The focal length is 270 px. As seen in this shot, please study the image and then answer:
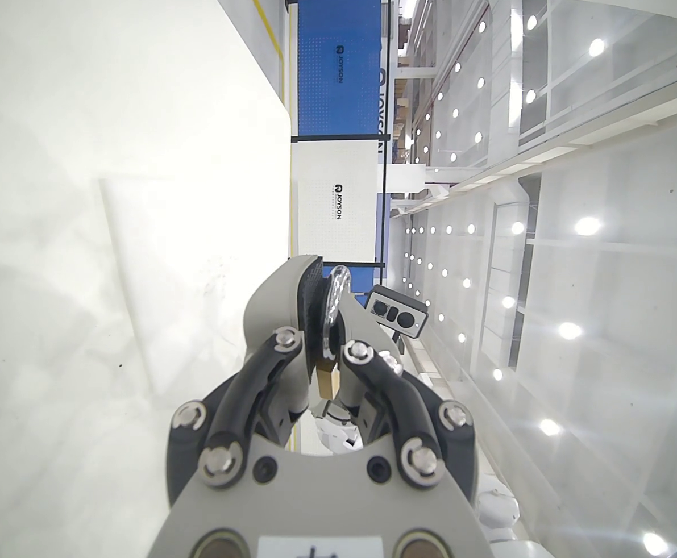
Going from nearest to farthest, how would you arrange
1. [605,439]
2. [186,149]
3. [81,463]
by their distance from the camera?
1. [81,463]
2. [186,149]
3. [605,439]

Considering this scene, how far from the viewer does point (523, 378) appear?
4789 millimetres

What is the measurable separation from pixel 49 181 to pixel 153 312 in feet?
0.434

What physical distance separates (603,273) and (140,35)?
507.7cm

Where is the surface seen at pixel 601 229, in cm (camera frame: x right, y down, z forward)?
(359.3, -67.9, 363.0)

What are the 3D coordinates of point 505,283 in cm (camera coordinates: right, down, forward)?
(320.5, 8.3, 527.5)

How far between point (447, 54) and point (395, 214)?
3.887 metres

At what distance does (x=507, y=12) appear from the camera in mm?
4626

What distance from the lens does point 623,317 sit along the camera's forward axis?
3.373 metres

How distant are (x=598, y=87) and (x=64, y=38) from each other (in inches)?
217.93

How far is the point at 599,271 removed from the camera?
3665mm

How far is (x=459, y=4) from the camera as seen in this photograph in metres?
5.783

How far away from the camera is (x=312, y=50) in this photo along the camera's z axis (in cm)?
272.0

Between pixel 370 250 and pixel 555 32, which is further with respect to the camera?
pixel 555 32

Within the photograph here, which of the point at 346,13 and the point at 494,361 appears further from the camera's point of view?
the point at 494,361

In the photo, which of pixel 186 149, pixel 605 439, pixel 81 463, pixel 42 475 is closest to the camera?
pixel 42 475

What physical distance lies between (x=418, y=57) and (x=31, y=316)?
30.170 feet

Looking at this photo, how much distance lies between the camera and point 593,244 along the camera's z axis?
3735 millimetres

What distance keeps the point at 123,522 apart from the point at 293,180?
3.193 metres

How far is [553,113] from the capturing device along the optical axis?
4.163m

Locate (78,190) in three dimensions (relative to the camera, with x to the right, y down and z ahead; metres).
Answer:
(-0.170, -0.058, 0.162)

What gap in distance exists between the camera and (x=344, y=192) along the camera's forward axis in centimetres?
304.6

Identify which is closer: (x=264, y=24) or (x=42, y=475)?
(x=42, y=475)
